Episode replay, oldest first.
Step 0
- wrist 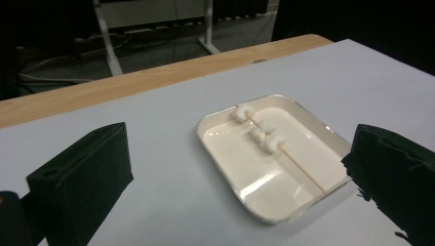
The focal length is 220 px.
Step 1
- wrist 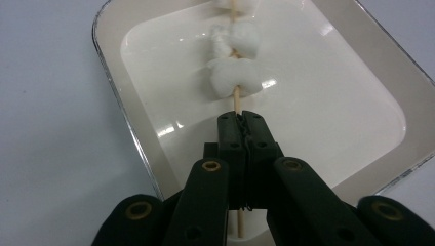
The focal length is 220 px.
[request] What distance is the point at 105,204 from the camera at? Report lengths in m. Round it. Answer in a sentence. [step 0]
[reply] Its depth is about 0.07m.
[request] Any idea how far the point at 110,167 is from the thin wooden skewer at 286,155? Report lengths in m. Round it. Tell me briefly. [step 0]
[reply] Roughly 0.22m.
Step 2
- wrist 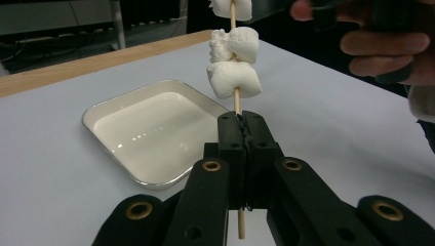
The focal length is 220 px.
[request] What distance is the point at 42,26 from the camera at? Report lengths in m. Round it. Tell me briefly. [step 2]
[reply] Roughly 1.37m from the viewpoint.
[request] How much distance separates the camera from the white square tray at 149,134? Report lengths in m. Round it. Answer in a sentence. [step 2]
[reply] I'd estimate 0.27m.
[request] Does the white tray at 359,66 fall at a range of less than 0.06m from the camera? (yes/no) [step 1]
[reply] no
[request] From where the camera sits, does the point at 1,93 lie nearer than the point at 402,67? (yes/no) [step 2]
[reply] no
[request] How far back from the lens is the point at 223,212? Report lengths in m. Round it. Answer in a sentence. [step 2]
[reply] Its depth is about 0.05m.
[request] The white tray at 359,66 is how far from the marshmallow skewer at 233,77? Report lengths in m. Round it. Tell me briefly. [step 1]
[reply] approx 0.09m
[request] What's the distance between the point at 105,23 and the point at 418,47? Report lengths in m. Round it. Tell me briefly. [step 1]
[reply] About 0.20m apart.
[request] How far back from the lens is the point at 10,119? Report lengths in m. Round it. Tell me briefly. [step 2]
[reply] 0.26m from the camera.
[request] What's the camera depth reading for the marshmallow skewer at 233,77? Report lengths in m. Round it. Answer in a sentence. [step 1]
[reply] It's roughly 0.10m from the lens.
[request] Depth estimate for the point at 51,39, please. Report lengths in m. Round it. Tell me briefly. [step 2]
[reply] Depth: 1.75m.
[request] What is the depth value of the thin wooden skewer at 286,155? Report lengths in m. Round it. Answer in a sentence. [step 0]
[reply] I'd estimate 0.26m.
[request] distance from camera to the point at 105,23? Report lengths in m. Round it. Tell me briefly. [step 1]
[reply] Estimated at 0.12m.
